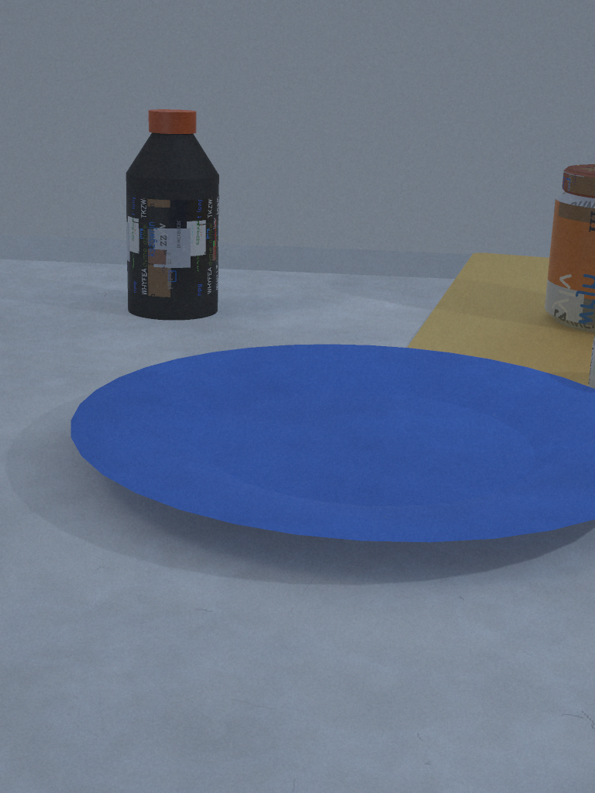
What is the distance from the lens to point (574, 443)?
48.4 cm

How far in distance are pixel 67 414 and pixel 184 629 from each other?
0.701 feet

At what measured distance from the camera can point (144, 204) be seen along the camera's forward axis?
27.48 inches

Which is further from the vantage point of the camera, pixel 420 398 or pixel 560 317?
pixel 560 317

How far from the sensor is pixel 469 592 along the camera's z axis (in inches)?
14.61

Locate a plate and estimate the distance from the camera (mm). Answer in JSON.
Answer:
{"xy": [350, 441], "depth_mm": 492}

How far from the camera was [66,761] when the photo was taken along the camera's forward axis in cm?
27.8

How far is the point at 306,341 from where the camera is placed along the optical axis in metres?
0.675

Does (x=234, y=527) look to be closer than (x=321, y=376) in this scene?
Yes

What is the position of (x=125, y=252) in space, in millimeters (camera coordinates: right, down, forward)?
(-763, -640, 4987)

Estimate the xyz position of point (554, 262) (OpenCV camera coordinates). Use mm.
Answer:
(166, -86, 727)

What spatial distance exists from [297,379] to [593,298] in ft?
0.771

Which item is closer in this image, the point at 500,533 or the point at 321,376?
the point at 500,533

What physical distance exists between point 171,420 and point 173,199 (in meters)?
0.236

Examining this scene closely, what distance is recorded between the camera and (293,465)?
0.463 m

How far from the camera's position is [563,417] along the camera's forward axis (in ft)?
1.685

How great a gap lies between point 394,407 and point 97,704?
27.0 cm

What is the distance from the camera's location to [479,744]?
290 millimetres
